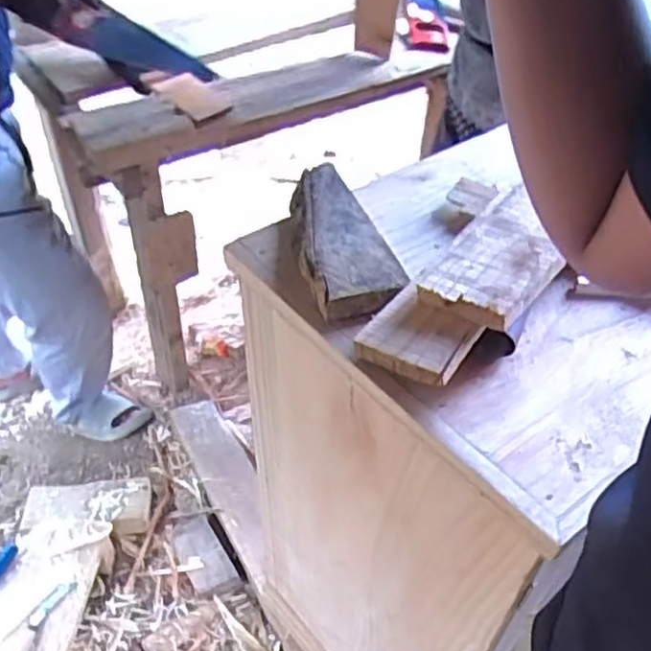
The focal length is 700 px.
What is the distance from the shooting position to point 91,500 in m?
1.554

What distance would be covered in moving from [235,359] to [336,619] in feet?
3.055

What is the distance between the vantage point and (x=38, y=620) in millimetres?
1268

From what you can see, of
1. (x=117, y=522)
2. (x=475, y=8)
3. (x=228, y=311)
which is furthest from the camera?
(x=228, y=311)

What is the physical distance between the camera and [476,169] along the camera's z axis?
87.9 centimetres

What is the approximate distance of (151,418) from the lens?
1.820 metres

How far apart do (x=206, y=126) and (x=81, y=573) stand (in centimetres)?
90.2

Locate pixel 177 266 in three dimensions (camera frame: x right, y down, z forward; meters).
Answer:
(-0.307, -0.115, 1.525)

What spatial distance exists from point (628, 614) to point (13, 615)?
1259mm

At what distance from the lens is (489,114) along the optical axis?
1.303 m

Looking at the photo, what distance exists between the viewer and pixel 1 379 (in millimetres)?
2018

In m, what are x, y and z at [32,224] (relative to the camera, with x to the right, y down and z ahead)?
(-0.564, -0.184, 1.434)

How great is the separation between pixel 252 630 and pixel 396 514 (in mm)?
785

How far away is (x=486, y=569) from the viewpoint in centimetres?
63.6

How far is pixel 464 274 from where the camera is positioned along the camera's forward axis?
0.634m

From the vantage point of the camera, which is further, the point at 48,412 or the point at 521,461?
the point at 48,412

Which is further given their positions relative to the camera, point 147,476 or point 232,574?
point 147,476

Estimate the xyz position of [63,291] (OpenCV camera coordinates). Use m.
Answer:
(-0.535, -0.059, 1.499)

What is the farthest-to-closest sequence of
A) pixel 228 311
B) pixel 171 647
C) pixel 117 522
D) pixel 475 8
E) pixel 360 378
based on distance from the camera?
1. pixel 228 311
2. pixel 117 522
3. pixel 171 647
4. pixel 475 8
5. pixel 360 378

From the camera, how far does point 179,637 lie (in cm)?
136.1

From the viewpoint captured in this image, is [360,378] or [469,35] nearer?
[360,378]

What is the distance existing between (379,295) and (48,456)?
4.594 feet

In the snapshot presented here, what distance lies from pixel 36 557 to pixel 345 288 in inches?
40.29
